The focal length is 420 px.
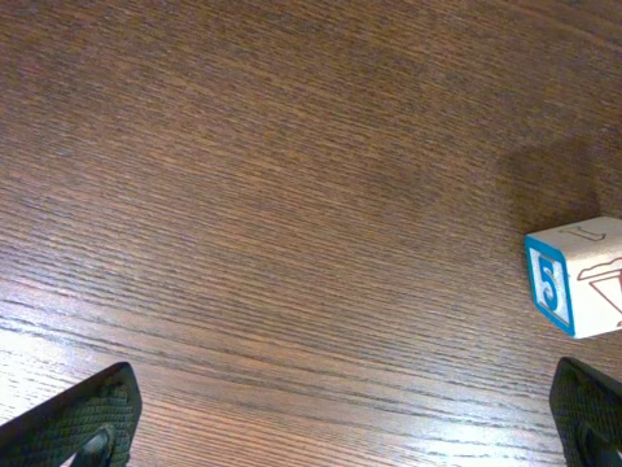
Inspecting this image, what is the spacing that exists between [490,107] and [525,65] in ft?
0.06

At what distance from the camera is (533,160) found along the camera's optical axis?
5.74 inches

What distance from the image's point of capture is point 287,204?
0.15m

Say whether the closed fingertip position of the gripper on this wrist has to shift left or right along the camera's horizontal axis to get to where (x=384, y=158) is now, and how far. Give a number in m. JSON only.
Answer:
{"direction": "right", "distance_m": 0.019}

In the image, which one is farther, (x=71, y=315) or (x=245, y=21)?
(x=71, y=315)

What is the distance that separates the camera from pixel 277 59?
146 mm

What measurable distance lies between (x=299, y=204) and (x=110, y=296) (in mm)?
81

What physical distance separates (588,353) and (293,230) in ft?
0.42

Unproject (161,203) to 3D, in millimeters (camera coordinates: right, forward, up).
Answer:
(-54, 158, 11)

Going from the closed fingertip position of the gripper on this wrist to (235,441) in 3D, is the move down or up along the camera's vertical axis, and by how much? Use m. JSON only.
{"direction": "down", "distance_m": 0.052}

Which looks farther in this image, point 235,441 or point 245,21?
point 235,441

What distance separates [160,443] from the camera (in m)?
0.18

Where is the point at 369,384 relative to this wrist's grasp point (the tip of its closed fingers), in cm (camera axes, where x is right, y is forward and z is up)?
(1.6, 7.2, -2.7)

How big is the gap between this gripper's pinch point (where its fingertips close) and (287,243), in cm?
7.2

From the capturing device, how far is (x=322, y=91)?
147 mm

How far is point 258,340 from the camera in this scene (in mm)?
167

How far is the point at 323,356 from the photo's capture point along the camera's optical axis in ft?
0.55

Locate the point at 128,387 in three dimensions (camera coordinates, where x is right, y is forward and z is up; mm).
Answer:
(-40, 96, -34)

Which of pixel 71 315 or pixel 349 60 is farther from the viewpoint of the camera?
pixel 71 315

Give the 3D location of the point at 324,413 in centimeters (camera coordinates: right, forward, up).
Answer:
(0.6, 17.1, -7.3)

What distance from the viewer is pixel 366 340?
0.16m

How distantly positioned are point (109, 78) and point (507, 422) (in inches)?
7.90

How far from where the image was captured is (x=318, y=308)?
16.2cm

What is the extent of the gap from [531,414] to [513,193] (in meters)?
0.09

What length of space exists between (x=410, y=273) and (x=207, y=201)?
0.261ft
